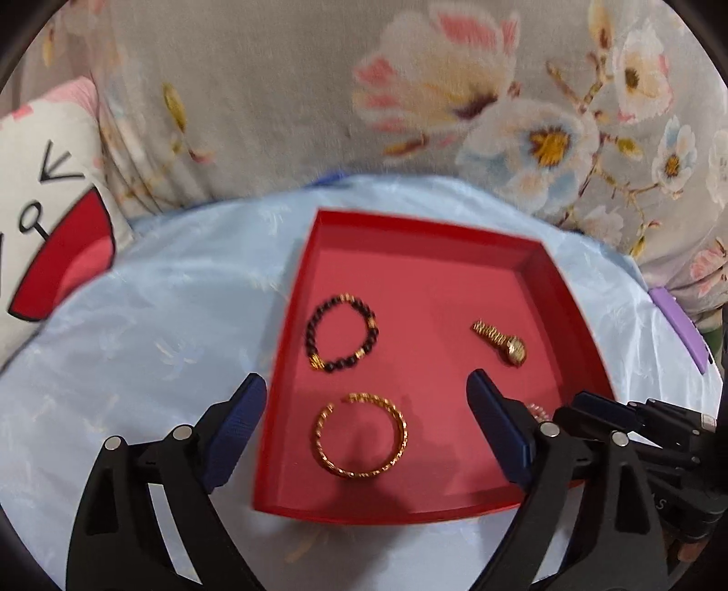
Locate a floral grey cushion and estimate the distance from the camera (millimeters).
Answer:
(319, 91), 242 millimeters

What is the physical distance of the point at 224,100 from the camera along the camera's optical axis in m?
0.232

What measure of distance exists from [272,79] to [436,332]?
30.8 centimetres

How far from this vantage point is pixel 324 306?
0.741ft

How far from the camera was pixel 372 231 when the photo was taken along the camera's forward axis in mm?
266

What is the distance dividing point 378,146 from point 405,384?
266 millimetres

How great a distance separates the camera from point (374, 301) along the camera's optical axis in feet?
0.793

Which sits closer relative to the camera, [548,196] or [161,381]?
[161,381]

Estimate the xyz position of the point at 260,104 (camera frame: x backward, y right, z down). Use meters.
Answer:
(-0.246, -0.117, -0.215)

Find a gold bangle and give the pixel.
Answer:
(360, 434)

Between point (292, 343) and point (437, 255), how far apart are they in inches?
7.05

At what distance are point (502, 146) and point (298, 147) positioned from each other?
254mm

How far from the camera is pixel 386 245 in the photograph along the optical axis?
0.277 meters

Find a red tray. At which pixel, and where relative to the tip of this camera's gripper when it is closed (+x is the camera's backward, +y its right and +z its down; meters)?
(555, 303), offset (-0.100, 0.189, -0.026)

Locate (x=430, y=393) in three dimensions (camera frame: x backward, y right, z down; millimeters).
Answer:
(-189, 47, 71)

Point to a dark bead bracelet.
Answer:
(340, 333)

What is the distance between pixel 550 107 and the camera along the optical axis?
0.227 metres

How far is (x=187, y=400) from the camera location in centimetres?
16.3

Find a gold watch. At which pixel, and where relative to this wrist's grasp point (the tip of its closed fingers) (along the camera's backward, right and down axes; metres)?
[501,348], offset (-0.085, 0.117, 0.011)

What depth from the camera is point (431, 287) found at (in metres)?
0.261

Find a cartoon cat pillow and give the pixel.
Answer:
(41, 191)

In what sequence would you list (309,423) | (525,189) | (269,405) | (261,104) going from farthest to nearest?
(525,189), (261,104), (309,423), (269,405)

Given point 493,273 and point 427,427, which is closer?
point 427,427
